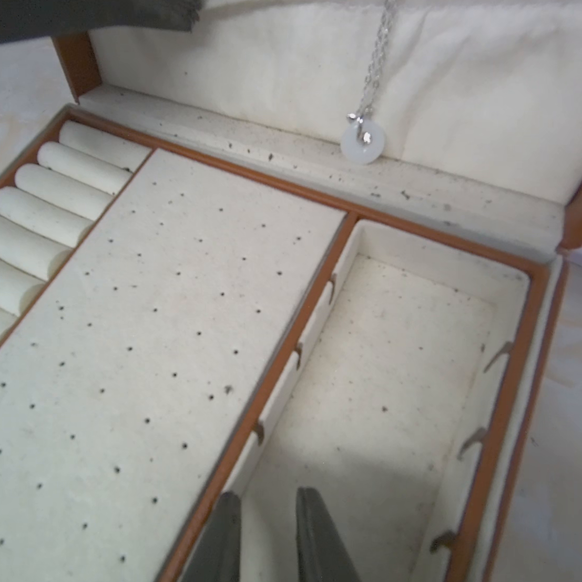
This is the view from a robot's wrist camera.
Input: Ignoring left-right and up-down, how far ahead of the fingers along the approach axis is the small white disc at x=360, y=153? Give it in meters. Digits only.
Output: 0.082
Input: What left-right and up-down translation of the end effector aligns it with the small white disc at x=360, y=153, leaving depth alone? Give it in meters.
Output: 0.035 right / 0.073 up
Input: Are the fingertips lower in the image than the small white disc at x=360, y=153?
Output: yes
